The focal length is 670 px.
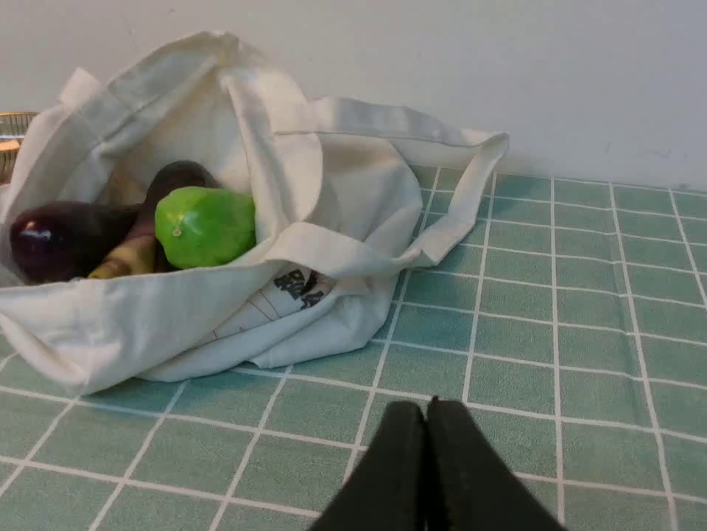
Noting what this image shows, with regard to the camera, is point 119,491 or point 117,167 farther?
point 117,167

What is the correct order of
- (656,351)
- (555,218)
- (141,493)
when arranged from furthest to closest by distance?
(555,218), (656,351), (141,493)

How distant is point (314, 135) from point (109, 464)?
0.204m

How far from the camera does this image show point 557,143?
1.679 feet

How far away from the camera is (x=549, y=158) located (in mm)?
520

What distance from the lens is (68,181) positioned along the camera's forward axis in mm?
374

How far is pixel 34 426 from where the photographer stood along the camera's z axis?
29.4 centimetres

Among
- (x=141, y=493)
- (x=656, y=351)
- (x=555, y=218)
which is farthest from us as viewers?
(x=555, y=218)

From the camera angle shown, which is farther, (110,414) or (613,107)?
(613,107)

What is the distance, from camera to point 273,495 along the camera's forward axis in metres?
0.268

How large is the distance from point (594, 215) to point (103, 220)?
12.37 inches

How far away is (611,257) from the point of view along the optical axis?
1.358 ft

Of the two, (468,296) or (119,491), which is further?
(468,296)

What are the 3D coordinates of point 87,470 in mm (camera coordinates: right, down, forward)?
(-107, 83, 276)

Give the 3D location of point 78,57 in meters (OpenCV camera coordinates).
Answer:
(-0.220, -0.167, 0.551)

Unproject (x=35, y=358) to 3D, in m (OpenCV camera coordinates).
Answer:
(-0.137, 0.040, 0.297)

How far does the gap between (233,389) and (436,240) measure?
0.532ft

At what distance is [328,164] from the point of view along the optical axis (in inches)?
16.48

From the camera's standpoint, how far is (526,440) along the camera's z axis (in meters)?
0.294

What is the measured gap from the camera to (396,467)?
0.091 m

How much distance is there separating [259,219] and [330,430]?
11.9 cm

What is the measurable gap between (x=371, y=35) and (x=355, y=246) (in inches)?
9.90

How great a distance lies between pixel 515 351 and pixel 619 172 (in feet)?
0.793
